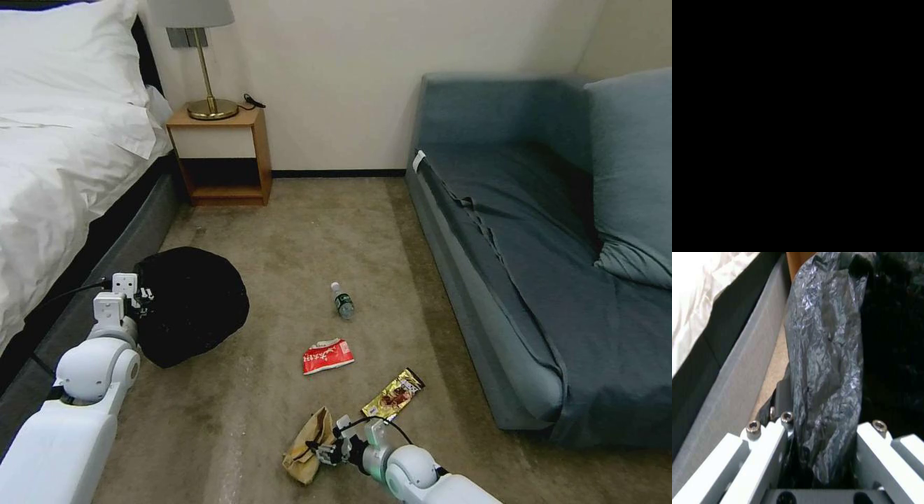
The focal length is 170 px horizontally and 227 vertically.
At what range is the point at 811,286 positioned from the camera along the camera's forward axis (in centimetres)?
11.3

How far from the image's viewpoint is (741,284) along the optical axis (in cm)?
65.6

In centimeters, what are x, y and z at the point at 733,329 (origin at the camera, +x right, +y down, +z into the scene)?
(-23.4, -13.1, 60.4)

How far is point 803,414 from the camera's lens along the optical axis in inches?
3.67

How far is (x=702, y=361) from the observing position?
461 millimetres

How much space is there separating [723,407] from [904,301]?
47.9 centimetres

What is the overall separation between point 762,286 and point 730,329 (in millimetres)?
349

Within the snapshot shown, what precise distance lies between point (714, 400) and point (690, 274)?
0.25 metres

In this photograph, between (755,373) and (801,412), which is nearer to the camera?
(801,412)

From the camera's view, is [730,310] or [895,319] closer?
[895,319]

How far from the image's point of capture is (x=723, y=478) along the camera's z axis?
0.235ft

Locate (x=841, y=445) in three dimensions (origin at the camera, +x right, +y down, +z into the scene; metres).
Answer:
(0.021, 0.025, 0.086)

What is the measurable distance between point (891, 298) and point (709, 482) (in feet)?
0.60

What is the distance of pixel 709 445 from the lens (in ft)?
1.46

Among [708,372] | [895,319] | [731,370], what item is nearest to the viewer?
[895,319]

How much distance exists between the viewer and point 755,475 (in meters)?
0.07

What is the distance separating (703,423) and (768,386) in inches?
12.49

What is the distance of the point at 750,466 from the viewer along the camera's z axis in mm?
72

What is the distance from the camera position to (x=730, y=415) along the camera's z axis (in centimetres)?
53.1

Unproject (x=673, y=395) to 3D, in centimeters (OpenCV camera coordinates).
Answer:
(-28.2, 2.9, 36.9)

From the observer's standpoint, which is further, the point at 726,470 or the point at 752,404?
the point at 752,404

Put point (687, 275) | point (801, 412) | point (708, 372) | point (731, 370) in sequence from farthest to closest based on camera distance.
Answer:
1. point (731, 370)
2. point (708, 372)
3. point (687, 275)
4. point (801, 412)

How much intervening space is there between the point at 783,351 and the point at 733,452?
0.78 m
